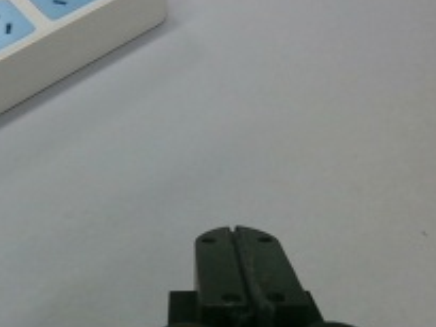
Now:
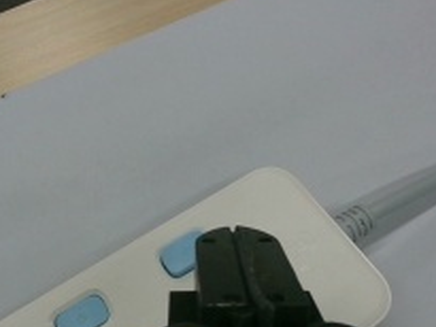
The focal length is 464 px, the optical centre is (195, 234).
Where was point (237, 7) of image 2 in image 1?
out of view
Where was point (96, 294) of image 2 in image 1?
out of view
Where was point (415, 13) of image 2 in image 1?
out of view
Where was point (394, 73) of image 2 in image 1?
out of view
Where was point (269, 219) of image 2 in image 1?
out of view
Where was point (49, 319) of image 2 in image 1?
out of view
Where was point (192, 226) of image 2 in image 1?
out of view
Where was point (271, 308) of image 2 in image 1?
on the gripper
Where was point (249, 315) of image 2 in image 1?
on the gripper
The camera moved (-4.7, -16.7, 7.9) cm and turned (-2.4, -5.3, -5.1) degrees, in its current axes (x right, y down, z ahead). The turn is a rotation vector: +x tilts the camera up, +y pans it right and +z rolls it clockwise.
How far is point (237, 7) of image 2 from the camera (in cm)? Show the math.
In image 1: out of view, so can't triangulate
Depth by eye ~ 26.5 cm
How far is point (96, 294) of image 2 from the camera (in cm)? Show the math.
In image 1: out of view, so can't triangulate
Depth by eye ~ 16.1 cm
